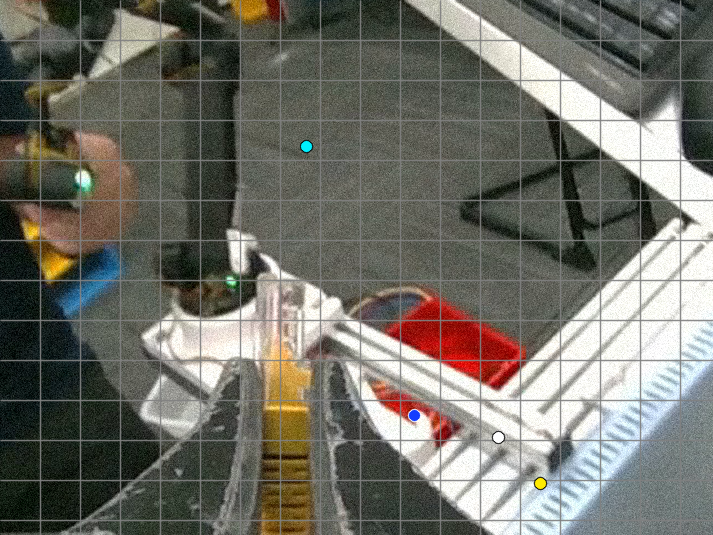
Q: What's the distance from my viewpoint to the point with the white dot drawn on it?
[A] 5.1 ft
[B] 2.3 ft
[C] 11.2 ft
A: [B] 2.3 ft
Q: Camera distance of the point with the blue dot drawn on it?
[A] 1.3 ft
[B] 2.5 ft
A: [B] 2.5 ft
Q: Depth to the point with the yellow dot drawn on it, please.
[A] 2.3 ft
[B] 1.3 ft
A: [A] 2.3 ft
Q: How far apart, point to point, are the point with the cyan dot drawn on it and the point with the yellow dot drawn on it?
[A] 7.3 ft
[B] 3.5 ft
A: [A] 7.3 ft
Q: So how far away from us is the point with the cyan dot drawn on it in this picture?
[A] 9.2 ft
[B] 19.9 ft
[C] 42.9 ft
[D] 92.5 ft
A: [A] 9.2 ft
